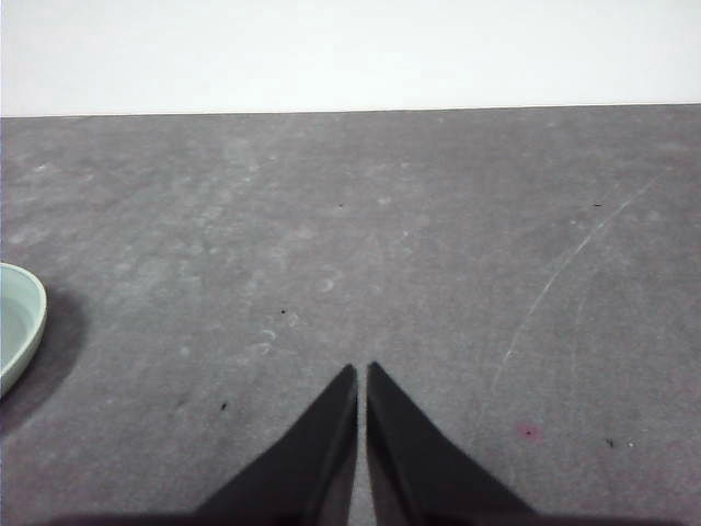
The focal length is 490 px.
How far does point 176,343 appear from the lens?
311 mm

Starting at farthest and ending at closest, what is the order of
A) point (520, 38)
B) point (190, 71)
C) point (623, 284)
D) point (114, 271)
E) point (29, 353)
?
point (190, 71), point (520, 38), point (114, 271), point (623, 284), point (29, 353)

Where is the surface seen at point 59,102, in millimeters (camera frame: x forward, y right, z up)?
(730, -441, 234)

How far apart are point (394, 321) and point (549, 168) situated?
0.289 metres

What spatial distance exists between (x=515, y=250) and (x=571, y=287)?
56 millimetres

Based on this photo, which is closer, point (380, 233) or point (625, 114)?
point (380, 233)

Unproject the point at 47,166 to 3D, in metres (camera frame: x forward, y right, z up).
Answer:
(0.584, -0.367, 0.113)

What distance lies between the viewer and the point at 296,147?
597mm

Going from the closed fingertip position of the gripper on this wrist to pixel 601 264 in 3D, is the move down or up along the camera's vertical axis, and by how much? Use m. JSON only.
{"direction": "up", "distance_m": 0.027}

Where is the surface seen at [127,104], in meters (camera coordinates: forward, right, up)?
(0.723, -0.337, 0.229)

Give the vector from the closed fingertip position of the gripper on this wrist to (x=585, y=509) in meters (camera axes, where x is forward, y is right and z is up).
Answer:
(0.089, 0.096, -0.077)

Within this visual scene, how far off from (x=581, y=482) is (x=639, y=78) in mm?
596

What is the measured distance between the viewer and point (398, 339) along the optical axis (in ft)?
1.009

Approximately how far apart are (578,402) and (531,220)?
198 mm

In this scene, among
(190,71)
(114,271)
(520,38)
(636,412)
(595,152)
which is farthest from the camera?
(190,71)

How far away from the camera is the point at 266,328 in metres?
0.320

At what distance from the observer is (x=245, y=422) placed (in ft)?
0.839

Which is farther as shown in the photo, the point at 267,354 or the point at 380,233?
the point at 380,233

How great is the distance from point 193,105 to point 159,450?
58.4 cm

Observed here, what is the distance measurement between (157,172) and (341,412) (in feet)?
1.719

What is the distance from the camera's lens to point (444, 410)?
26.0 cm

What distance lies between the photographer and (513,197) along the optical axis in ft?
1.506

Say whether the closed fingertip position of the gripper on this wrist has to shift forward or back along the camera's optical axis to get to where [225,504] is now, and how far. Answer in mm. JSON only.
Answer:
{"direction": "back", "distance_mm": 55}

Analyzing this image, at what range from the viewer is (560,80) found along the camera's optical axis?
65.0 centimetres

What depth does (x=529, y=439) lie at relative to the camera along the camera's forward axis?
243 mm

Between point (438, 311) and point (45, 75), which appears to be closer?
point (438, 311)

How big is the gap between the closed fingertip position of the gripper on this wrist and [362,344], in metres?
0.182
